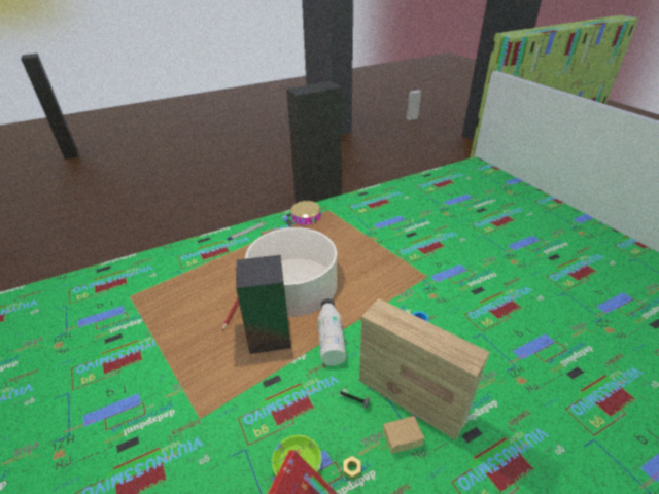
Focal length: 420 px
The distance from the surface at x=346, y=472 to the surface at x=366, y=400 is 0.12 metres.
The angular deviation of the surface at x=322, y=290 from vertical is 0 deg.
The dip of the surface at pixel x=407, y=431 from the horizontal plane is 0 deg.
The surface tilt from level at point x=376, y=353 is 90 deg.
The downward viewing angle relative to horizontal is 37 deg.
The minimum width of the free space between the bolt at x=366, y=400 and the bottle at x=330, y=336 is 0.06 metres.
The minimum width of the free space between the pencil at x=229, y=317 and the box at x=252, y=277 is 0.04 metres.
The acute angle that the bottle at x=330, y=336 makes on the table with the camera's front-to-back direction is 4 deg.
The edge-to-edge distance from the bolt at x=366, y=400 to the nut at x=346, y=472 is 0.09 metres.
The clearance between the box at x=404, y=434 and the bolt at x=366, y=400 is 0.04 metres.
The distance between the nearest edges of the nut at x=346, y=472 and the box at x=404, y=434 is 0.05 metres.
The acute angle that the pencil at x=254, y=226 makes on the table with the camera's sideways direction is 40 deg.
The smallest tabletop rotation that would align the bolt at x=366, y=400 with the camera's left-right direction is 24 deg.
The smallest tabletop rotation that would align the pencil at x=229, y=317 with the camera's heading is 12 deg.
